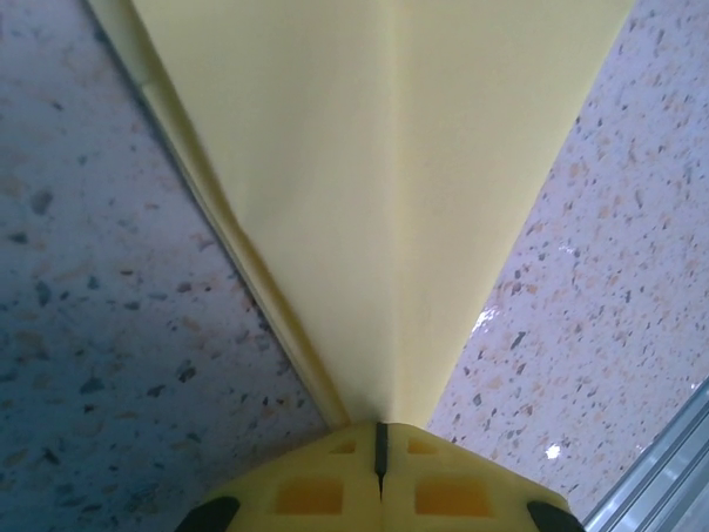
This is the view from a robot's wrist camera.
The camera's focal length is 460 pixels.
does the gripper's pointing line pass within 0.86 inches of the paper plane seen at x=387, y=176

no

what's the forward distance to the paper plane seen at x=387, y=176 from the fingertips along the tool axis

11 millimeters

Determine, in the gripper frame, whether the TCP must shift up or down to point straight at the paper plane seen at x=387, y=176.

up

